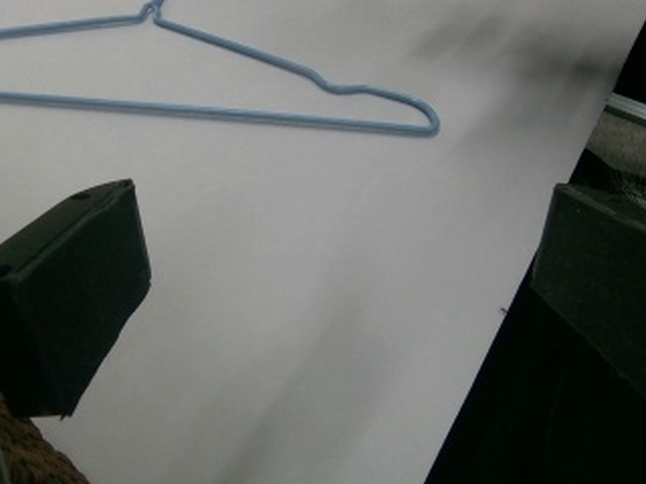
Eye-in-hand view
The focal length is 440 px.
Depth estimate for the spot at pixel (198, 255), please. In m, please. 0.192 m
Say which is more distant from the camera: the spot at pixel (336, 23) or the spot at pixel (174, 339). the spot at pixel (336, 23)
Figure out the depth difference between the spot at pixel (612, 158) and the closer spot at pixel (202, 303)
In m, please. 0.916 m
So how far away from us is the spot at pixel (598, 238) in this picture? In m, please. 0.075 m
